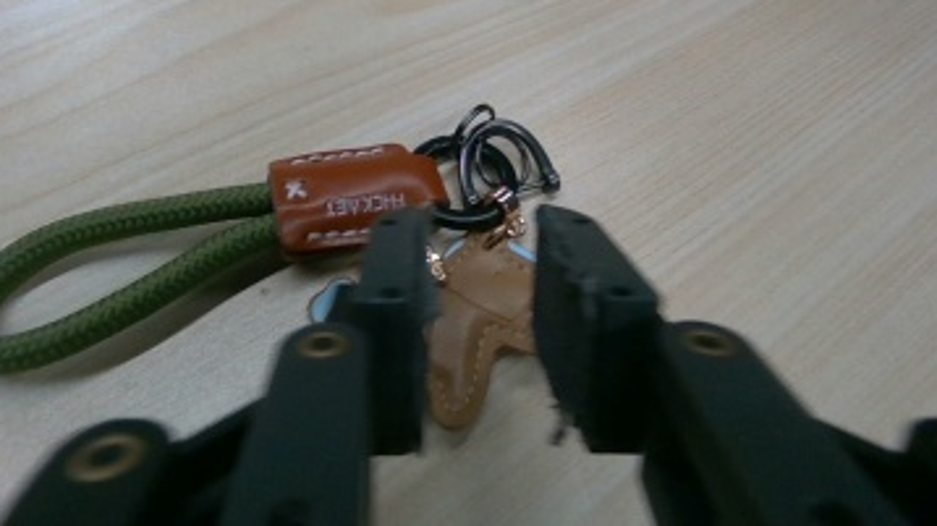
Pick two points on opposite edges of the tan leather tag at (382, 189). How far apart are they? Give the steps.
Real size ~ 3.8 cm
Edges: (276, 211), (441, 178)
Size in pixels = sqrt((441 - 276)**2 + (211 - 178)**2) = 168 px
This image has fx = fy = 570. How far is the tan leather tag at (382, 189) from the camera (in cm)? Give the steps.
Distance = focal length * real size / size in pixels = 570 * 3.8 / 168 = 12.9 cm
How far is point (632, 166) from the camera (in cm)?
15.4
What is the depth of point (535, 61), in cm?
16.5
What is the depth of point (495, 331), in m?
0.121
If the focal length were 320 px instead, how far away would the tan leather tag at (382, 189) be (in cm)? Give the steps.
Distance = focal length * real size / size in pixels = 320 * 3.8 / 168 = 7.2 cm
